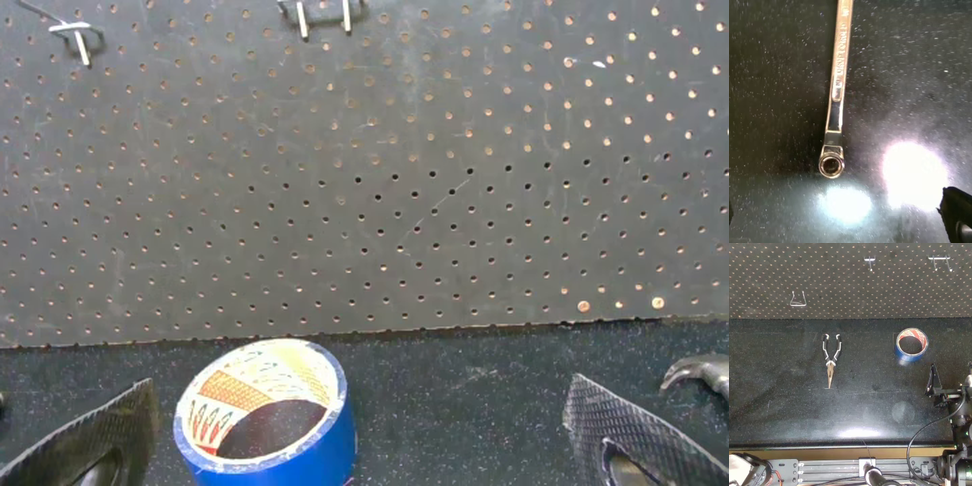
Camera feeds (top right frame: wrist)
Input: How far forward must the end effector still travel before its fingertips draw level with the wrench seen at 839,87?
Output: About 9.6 centimetres.
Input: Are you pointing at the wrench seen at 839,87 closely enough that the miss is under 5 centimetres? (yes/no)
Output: Yes.
